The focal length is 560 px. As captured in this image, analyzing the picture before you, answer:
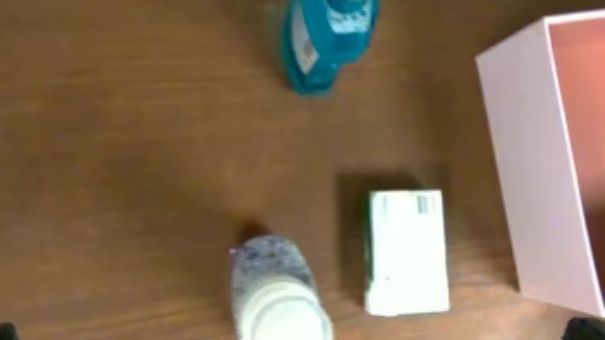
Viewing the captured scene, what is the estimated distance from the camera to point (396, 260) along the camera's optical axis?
39.0cm

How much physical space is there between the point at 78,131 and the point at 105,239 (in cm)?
7.9

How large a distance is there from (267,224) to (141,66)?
5.77 inches

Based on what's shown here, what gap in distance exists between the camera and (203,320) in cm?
39.5

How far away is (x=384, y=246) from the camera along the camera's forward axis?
1.277ft

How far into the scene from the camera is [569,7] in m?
0.46

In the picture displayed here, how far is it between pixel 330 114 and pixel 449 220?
0.12 m

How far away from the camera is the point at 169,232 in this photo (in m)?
0.40

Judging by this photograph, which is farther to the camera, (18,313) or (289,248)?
(18,313)

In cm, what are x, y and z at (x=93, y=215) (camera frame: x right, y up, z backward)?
(-14.6, -3.2, -38.9)

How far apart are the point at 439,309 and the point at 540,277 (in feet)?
0.26

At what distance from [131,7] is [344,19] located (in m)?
0.20

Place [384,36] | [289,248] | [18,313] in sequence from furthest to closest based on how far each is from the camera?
[384,36], [18,313], [289,248]

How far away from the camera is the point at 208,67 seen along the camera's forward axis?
0.41 meters

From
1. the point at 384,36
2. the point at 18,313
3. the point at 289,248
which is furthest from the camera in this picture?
the point at 384,36

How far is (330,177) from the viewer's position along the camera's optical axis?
1.368 feet

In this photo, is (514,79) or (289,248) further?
(514,79)

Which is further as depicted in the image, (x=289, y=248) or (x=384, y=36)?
(x=384, y=36)

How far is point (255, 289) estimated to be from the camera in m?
0.28

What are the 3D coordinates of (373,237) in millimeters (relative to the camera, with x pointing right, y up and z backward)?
(49, -47, -390)

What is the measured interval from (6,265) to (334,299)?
229 millimetres

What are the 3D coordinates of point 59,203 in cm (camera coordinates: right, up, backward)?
(-16.9, -2.3, -38.7)

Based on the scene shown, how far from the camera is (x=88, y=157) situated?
0.39 metres
